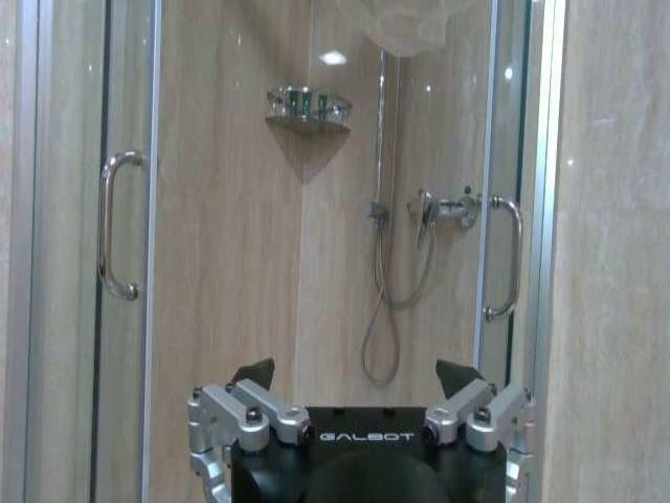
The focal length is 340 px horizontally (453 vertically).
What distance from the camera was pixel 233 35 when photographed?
1120 mm

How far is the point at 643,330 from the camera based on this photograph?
761 millimetres

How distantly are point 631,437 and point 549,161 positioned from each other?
1.665 ft

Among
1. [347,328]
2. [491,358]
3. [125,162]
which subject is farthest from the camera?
[347,328]

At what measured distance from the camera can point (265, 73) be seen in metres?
1.229

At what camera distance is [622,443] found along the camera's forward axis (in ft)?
2.560

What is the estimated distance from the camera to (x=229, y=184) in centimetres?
113.5

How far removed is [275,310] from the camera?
1.315m

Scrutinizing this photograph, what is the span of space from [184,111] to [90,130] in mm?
256

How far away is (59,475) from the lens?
75.6cm

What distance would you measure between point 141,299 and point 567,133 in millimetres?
951

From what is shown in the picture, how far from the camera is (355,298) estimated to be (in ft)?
4.048

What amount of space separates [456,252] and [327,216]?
0.516 metres

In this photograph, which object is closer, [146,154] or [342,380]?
[146,154]

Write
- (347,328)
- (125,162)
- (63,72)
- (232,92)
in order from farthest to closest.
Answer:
(347,328) → (232,92) → (63,72) → (125,162)

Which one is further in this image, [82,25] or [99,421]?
[82,25]

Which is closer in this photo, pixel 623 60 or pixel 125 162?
pixel 125 162

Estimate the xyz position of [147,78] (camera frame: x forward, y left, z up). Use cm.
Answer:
(48.9, 27.1, 19.0)

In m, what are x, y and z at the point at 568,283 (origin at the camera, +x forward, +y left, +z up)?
(0.839, -0.572, -0.052)

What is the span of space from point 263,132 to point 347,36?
16.51 inches

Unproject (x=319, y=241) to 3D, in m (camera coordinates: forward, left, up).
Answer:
(1.349, 0.068, 0.042)

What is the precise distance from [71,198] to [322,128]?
81.2 cm

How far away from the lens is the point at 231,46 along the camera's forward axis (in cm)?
111.5
